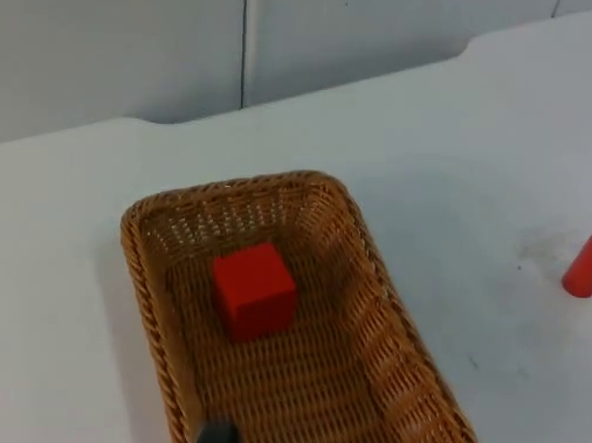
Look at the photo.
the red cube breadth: 6.2 centimetres
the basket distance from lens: 50.3 centimetres
